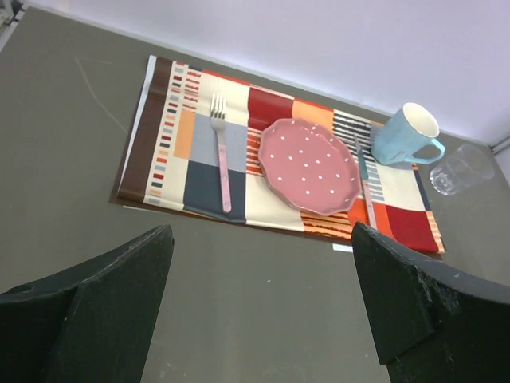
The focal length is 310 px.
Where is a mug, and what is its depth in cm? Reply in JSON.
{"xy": [411, 129], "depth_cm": 54.3}
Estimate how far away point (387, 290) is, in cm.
10.6
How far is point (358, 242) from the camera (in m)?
0.137
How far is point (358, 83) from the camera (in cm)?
70.3
